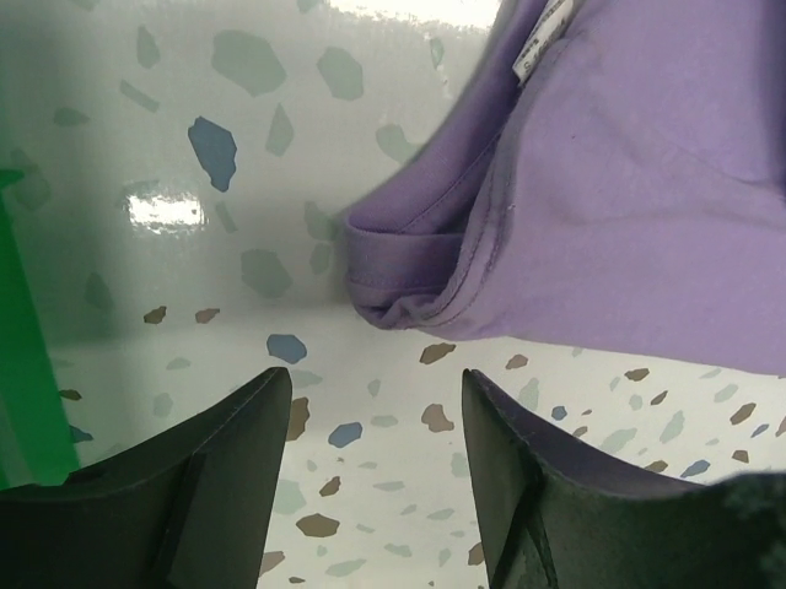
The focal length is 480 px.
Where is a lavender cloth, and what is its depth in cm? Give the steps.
Position in the image: (598, 207)
Opposite edges: (566, 33), (566, 342)
Size in pixels = 342 − 33 = 309 px
Physical size ≈ 11.9 cm
Distance from the camera = focal length × physical size / size in pixels = 480 × 11.9 / 309 = 18.5 cm
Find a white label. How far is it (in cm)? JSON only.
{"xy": [533, 48], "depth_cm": 14.6}
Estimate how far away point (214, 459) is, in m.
0.084
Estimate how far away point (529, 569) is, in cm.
7.7
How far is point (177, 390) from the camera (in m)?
0.178
